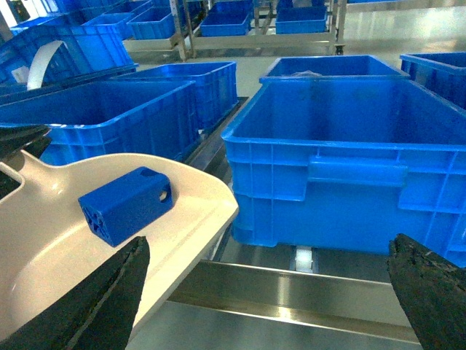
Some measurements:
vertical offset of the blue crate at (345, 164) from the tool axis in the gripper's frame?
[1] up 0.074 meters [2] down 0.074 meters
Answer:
[2]
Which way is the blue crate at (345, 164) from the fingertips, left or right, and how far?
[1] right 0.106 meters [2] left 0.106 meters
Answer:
[1]
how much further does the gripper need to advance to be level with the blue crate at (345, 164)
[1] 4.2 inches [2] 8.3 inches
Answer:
[2]
